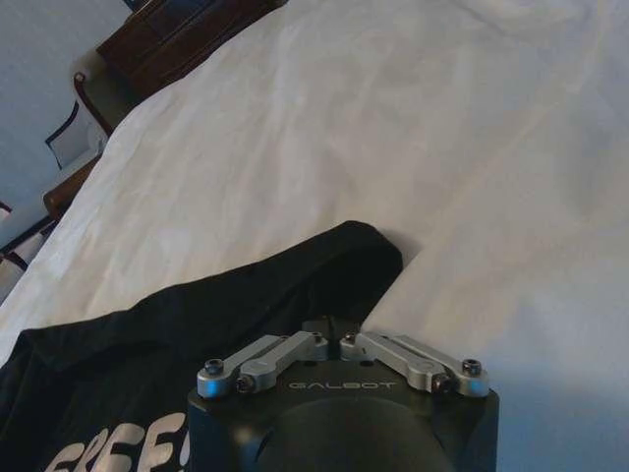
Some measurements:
Question: Of the spot at [528, 49] and the spot at [102, 277], which has the smaller depth?
(A) the spot at [102, 277]
(B) the spot at [528, 49]
Answer: B

Question: which one is more distant the spot at [526, 223] or the spot at [309, 378]
(A) the spot at [309, 378]
(B) the spot at [526, 223]
Answer: B

Question: Would the spot at [566, 248] be more than 10 cm from the camera in this shot?
(A) No
(B) Yes
Answer: B

Question: How far is it from the spot at [526, 223] over to the spot at [309, 378]?
(A) 16 cm
(B) 11 cm
Answer: A

Question: Say how far the spot at [528, 49] is from the spot at [566, 248].
(A) 21 cm
(B) 13 cm
Answer: A

Question: Measured from the camera, is the spot at [18, 267] farther than the spot at [163, 147]?
(A) No
(B) Yes
Answer: B

